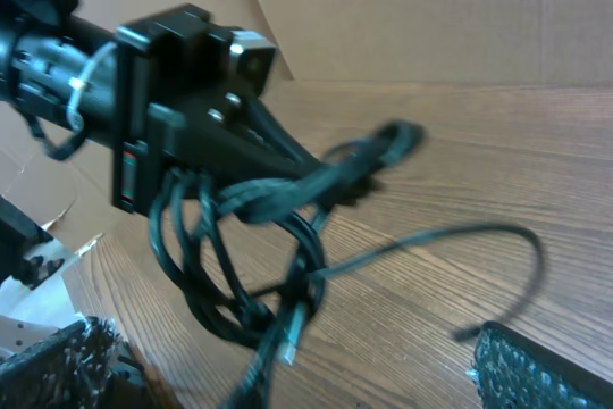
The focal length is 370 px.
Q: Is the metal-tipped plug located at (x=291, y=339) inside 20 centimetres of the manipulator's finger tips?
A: yes
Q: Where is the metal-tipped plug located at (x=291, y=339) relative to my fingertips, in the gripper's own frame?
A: left by 0.3 centimetres, down by 4.7 centimetres, forward by 4.6 centimetres
